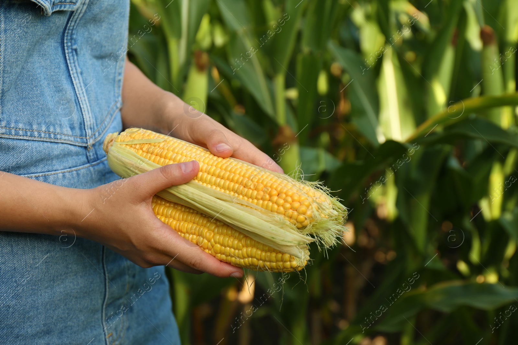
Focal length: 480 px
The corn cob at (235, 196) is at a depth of 0.426 metres.
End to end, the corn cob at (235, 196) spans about 0.225 metres.
